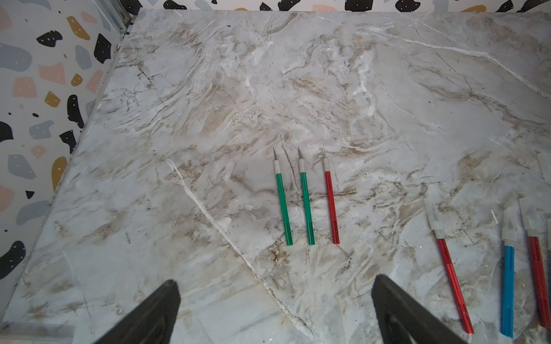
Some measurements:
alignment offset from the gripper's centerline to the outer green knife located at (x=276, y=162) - Right: 0.6 centimeters, then down: 2.3 centimeters.
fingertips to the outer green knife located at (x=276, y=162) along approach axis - 20.4 centimeters.
